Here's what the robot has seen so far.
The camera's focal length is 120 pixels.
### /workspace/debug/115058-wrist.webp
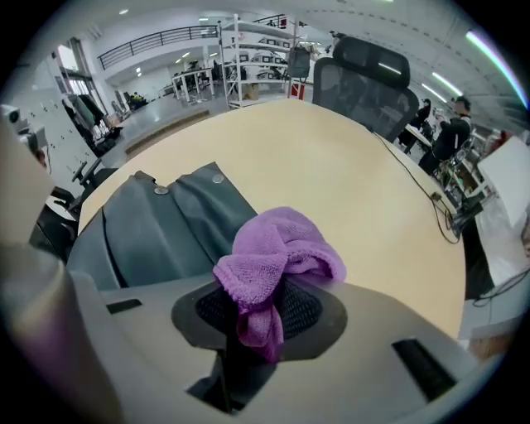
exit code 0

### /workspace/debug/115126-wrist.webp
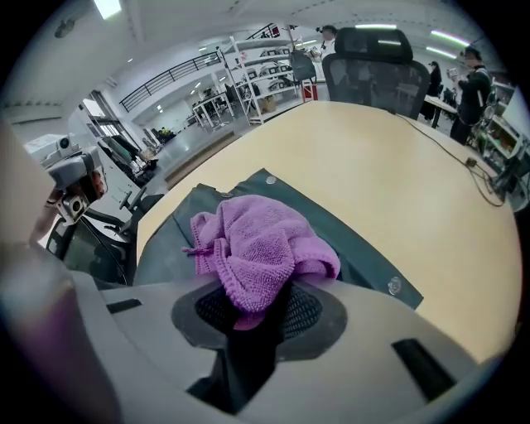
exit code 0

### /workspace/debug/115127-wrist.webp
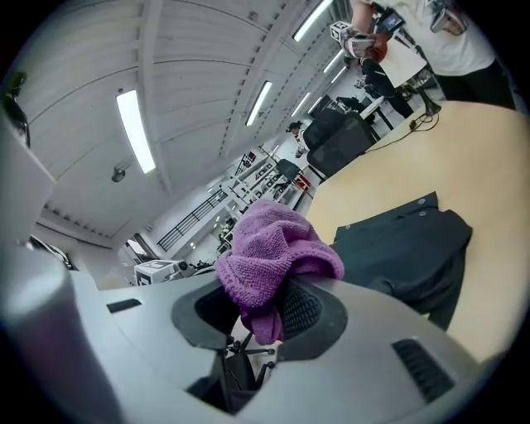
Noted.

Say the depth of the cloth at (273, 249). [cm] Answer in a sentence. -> Looking through the camera, the cloth at (273, 249) is about 8.2 centimeters away.
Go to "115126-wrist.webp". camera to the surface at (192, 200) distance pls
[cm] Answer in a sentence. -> The surface at (192, 200) appears at a camera distance of 19.4 centimeters.
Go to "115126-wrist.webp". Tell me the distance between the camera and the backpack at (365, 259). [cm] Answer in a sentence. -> Relative to the camera, the backpack at (365, 259) sits at a depth of 10.7 centimeters.
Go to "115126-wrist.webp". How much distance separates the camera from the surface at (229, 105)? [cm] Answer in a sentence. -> The distance from the camera to the surface at (229, 105) is 313.1 centimeters.
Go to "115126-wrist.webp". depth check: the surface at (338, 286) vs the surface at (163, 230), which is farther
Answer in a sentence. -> Checking the surface at (338, 286) against the surface at (163, 230), the farther from the camera turns out to be the surface at (163, 230).
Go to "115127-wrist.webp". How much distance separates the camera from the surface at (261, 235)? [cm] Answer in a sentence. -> Seen from the camera, the surface at (261, 235) lies at a depth of 8.8 centimeters.
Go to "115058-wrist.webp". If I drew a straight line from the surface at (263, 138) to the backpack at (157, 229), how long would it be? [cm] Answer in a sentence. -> The distance of the surface at (263, 138) from the backpack at (157, 229) is about 27.1 centimeters.
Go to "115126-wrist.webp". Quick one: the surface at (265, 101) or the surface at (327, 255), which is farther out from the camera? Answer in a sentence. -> As for the surface at (327, 255) and the surface at (265, 101), the farther away is the surface at (265, 101).
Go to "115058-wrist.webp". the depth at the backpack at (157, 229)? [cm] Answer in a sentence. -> The backpack at (157, 229) appears at a camera distance of 10.8 centimeters.
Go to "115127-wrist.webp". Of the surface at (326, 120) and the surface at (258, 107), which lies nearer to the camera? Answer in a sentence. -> The surface at (326, 120) and the surface at (258, 107) differ in depth, and the closer of them is the surface at (326, 120).
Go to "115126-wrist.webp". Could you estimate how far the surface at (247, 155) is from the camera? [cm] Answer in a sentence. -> The depth of the surface at (247, 155) is 33.1 centimeters.
